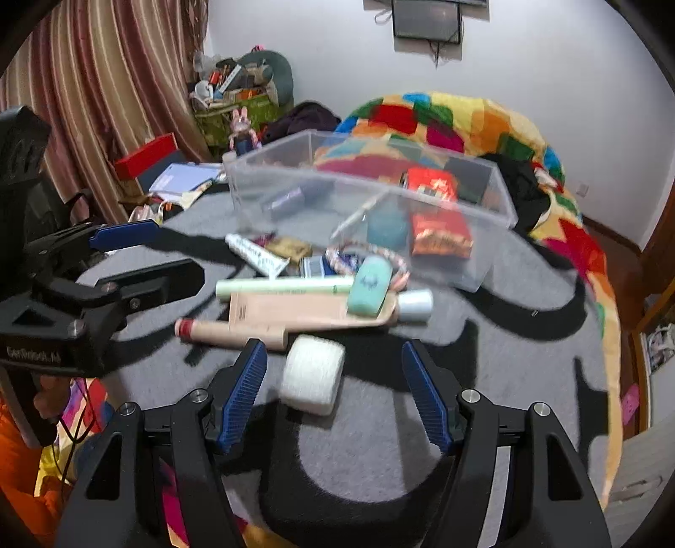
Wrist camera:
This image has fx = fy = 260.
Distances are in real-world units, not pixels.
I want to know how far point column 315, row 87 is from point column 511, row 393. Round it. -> About 199 cm
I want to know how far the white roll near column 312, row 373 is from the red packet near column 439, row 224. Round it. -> About 14 cm
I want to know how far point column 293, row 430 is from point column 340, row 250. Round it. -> About 15 cm
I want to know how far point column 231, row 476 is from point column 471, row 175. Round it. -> About 36 cm
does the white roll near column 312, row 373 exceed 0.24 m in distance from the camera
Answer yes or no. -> No
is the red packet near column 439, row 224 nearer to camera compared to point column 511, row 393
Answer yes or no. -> No
